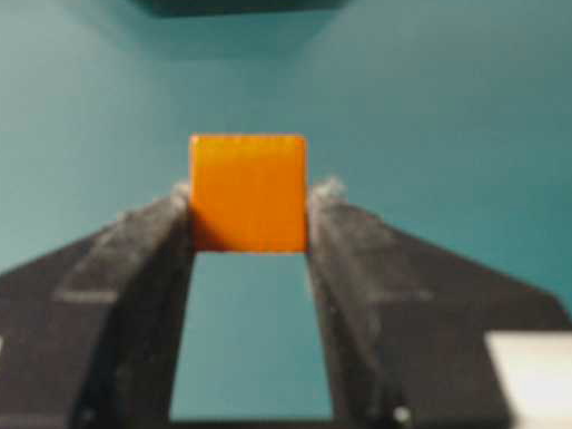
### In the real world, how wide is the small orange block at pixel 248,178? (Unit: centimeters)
2.3 cm

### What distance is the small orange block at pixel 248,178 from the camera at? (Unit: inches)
5.7 in

